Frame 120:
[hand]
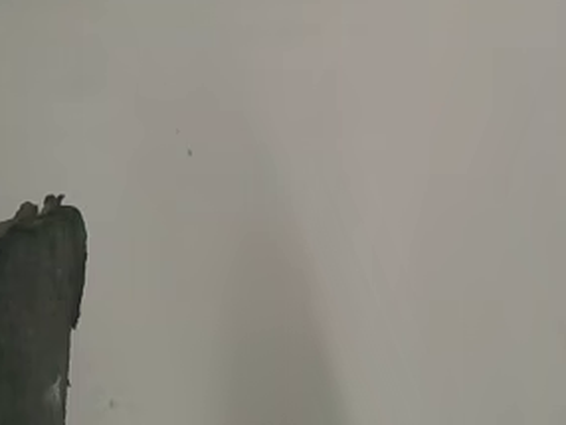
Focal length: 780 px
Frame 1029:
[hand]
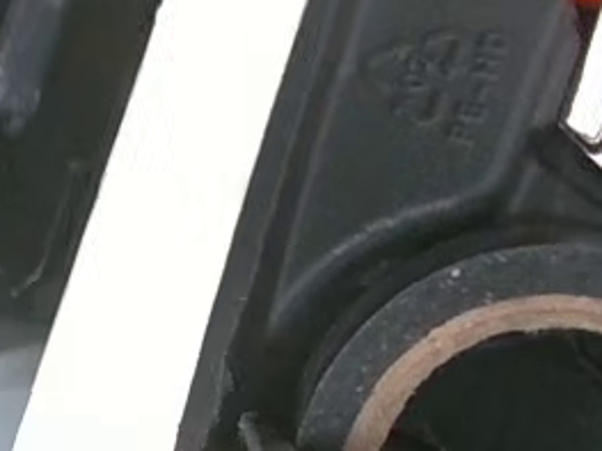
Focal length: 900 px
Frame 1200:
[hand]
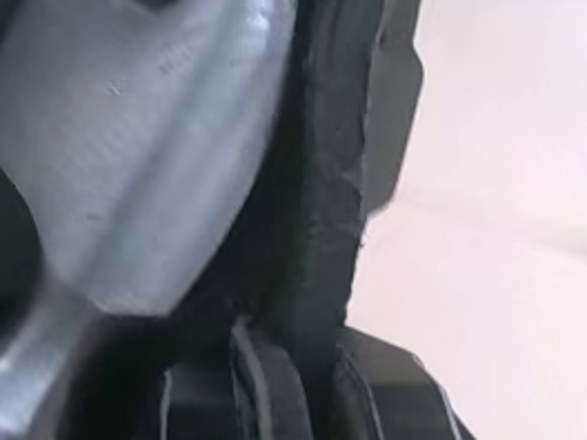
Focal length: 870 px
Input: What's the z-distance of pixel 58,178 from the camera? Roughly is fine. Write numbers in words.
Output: four inches
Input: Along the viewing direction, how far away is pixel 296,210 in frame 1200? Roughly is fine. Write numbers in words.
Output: three inches
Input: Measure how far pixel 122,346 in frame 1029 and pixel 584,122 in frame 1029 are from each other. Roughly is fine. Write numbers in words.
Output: three inches
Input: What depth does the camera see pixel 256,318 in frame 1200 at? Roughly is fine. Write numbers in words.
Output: four inches
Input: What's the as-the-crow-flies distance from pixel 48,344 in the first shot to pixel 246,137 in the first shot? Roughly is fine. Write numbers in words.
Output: three inches
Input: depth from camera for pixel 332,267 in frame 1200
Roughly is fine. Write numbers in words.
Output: three inches
